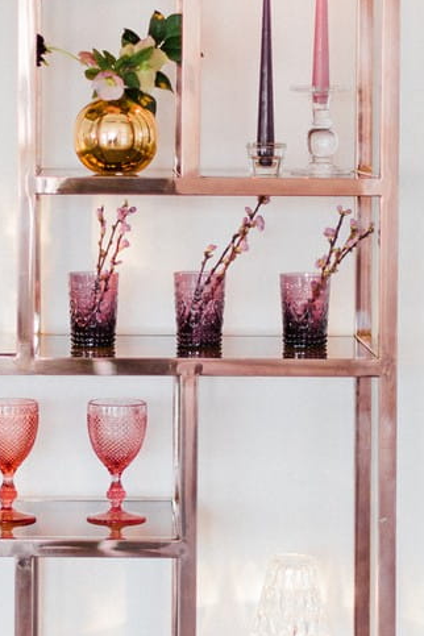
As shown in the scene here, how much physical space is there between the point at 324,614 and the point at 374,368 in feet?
1.52

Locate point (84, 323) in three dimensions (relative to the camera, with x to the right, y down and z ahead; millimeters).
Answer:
(-190, 8, 2481)

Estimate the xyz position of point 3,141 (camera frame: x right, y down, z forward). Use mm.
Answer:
(-344, -291, 2731)

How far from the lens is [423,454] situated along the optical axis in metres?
2.76

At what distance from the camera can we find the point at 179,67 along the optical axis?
7.96 feet

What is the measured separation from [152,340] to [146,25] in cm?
52

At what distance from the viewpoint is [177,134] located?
2475mm

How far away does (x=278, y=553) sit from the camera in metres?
2.70

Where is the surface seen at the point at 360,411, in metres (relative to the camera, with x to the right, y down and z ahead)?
(0.24, 0.15, 2.73)

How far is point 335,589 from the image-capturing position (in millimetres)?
2773

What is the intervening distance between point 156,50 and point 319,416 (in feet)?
2.25

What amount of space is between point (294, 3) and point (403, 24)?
0.59 feet

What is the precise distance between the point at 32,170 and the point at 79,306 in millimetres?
225

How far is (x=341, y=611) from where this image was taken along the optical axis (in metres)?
2.78

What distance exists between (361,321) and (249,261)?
21 centimetres

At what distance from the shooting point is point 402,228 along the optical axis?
2.76 metres

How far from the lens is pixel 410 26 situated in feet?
8.99

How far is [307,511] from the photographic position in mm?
2766
